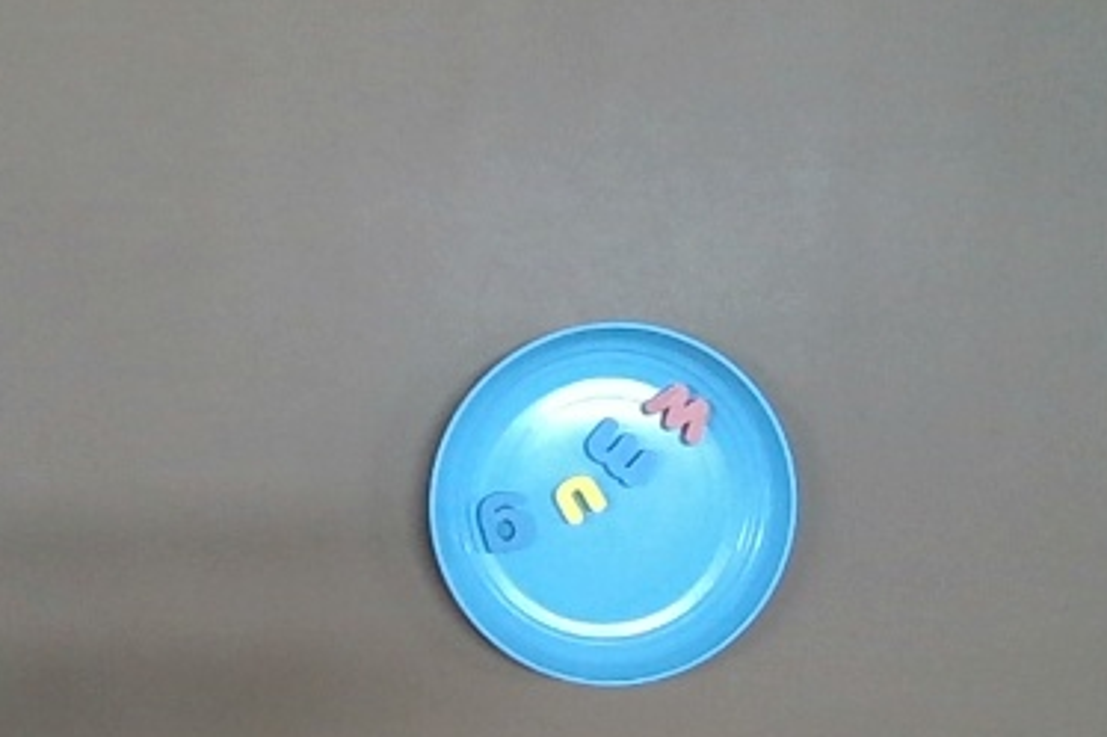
From the camera, how far is the blue plate? Roughly is fine. Don't use digits. sixty-three centimetres
Estimate the blue plate's real width, not how big it looks in the image. Roughly is fine. Don't use digits. nineteen centimetres
